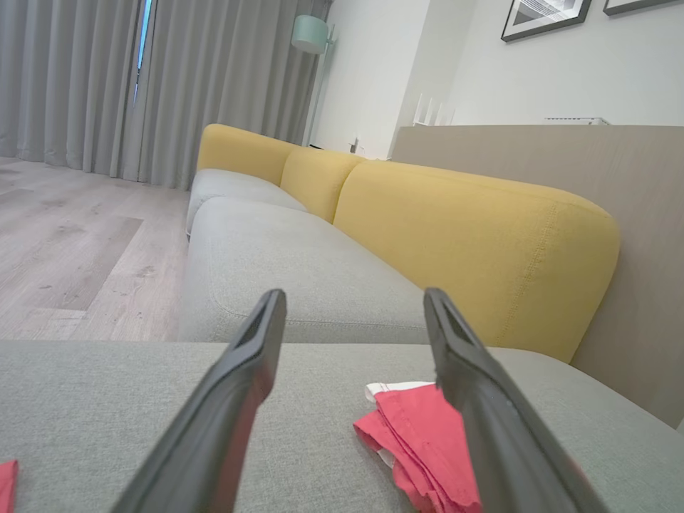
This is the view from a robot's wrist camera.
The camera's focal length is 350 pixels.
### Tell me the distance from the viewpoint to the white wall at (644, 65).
1.07m

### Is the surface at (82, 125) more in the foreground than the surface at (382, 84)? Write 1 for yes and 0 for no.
0

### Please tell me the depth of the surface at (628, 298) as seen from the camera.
0.79m

